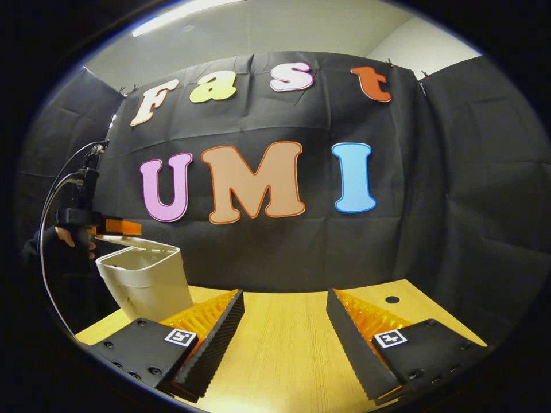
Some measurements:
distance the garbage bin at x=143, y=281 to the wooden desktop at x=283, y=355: 0.363 meters.
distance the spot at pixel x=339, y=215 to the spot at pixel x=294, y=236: 0.181 meters.
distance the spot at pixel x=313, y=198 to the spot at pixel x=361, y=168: 0.224 meters.
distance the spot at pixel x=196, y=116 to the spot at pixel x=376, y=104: 0.778 meters.
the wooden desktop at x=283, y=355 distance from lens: 0.305 meters.
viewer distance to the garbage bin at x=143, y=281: 0.267 meters.
